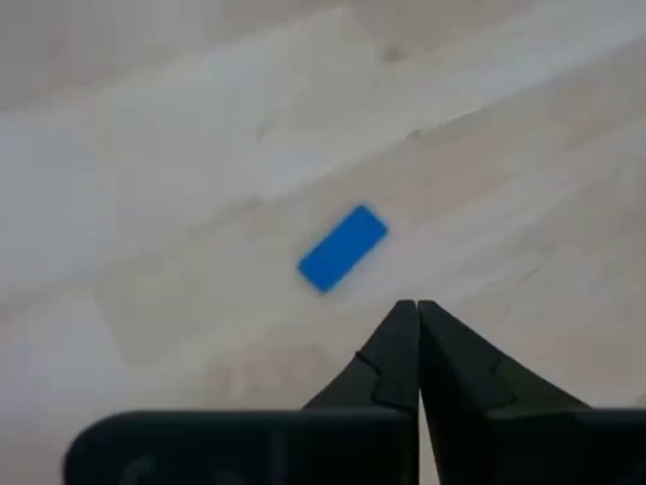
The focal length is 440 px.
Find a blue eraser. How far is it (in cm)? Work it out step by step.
Pixel: (327, 263)
Opposite edges: (310, 280), (374, 216)
Apparent size = sqrt((374 - 310)^2 + (280 - 216)^2) = 91 px
Physical size ≈ 4.8 cm
Distance from the camera = focal length * physical size / apparent size = 440 * 4.8 / 91 = 23.2 cm
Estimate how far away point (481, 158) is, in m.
0.252
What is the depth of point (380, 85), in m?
0.249
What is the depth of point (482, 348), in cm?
7.8
